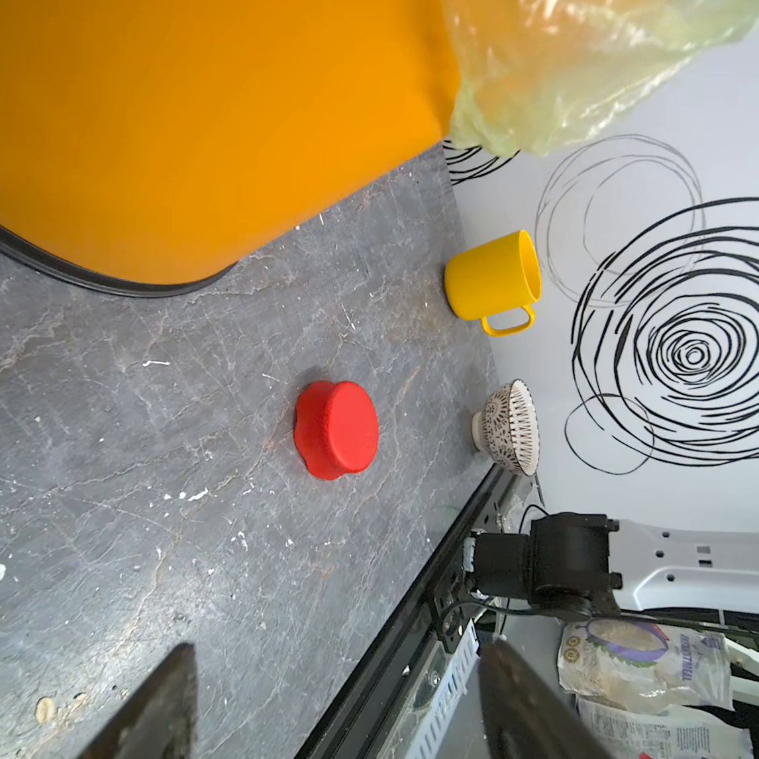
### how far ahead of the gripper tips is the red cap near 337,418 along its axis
~21.5 centimetres

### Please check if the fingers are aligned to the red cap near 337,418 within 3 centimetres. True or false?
false

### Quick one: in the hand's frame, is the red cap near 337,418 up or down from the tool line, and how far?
6.4 centimetres down

